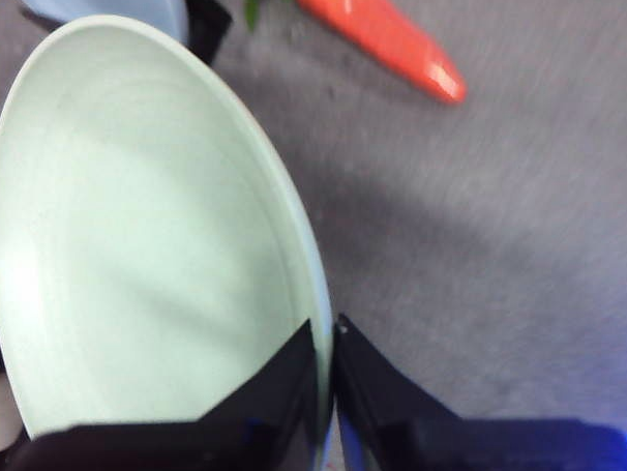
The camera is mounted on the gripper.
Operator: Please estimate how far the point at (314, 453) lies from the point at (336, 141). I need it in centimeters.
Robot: 24.3 cm.
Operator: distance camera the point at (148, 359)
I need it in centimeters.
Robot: 20.2 cm.
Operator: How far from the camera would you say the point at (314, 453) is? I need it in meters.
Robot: 0.109 m.
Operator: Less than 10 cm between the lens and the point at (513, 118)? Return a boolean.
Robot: False
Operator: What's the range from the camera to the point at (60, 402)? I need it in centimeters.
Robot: 21.7 cm.
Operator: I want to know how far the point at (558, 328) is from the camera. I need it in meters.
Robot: 0.255 m.
